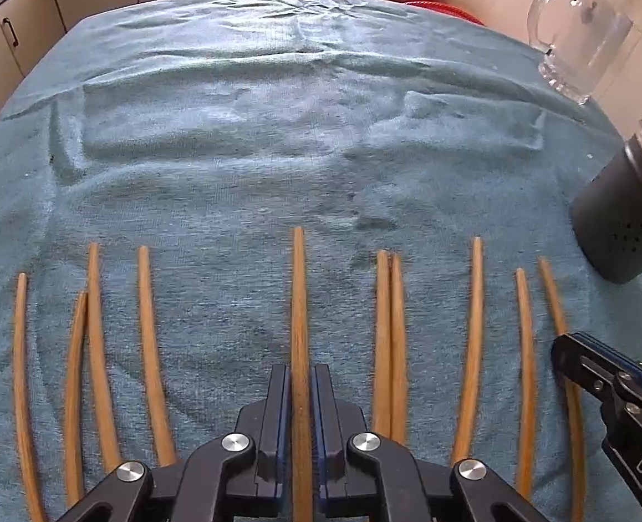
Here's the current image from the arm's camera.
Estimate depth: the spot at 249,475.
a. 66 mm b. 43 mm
a. 66 mm
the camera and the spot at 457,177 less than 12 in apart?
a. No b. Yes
b. Yes
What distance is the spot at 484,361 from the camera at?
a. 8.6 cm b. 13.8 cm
b. 13.8 cm
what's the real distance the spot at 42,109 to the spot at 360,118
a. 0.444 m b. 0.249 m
b. 0.249 m
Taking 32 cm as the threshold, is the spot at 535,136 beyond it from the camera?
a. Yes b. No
b. No
